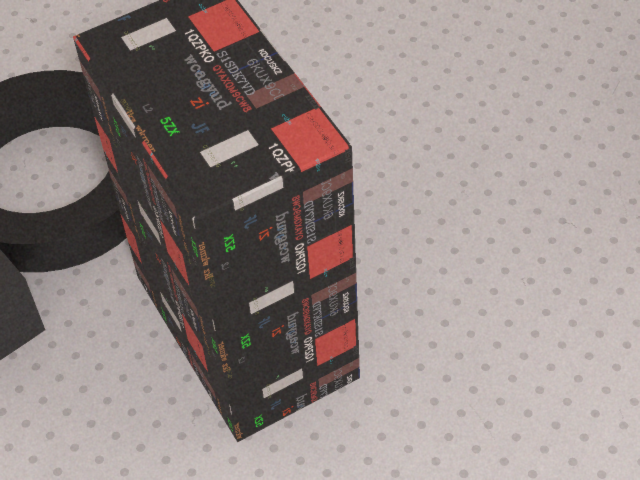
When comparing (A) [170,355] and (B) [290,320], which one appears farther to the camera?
(A) [170,355]

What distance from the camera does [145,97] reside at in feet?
1.637

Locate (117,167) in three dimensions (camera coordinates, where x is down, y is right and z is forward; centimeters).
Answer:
(-3.1, -8.5, 56.3)

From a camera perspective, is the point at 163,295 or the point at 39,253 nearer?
the point at 163,295

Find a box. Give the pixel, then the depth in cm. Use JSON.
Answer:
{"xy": [230, 203], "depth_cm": 46.9}

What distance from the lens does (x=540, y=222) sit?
0.665 meters

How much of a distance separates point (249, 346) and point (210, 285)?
5.5 cm

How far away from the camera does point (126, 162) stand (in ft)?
1.761

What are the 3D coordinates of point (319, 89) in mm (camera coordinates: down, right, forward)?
(-81, 0, 724)

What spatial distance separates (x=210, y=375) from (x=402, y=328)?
0.101 m

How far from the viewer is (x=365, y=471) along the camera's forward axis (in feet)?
1.935

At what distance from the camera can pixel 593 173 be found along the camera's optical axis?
0.682 metres

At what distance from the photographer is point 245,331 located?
1.756 ft

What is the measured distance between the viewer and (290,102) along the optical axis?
0.494 metres

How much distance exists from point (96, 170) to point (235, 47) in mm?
207

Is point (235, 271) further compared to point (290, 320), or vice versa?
point (290, 320)

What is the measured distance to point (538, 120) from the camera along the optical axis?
2.311 ft

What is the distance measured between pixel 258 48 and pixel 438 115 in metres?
0.216
